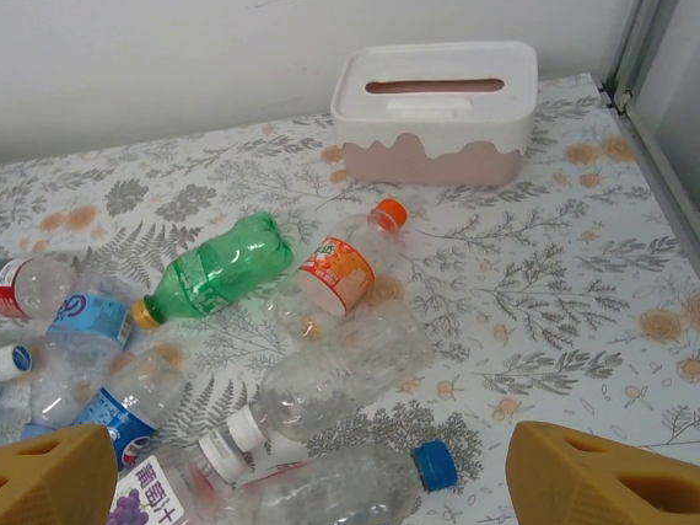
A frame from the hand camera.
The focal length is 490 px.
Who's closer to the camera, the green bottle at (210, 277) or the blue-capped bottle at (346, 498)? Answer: the blue-capped bottle
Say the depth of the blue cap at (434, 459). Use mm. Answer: 319 millimetres
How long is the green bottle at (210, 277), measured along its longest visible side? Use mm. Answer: 156 millimetres
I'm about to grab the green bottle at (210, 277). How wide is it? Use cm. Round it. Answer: 6 centimetres
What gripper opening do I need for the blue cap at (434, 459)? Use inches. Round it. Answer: 1 inch
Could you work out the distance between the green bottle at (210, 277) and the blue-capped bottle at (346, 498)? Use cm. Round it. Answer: 22 centimetres
